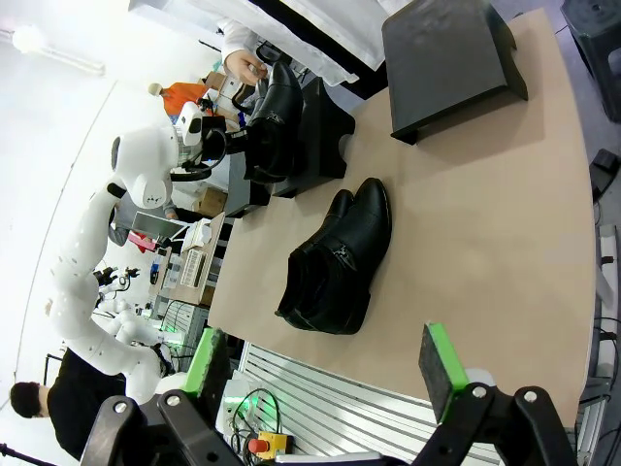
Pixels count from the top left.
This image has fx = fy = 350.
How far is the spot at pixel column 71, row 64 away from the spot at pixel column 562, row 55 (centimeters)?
640.5 cm

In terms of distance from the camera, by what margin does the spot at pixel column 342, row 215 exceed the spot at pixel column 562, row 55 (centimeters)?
28.2 cm

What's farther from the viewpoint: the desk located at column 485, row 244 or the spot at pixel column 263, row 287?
the spot at pixel column 263, row 287

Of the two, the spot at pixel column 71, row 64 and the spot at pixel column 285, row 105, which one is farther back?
the spot at pixel column 71, row 64

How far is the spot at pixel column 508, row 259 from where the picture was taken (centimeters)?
36.9 cm

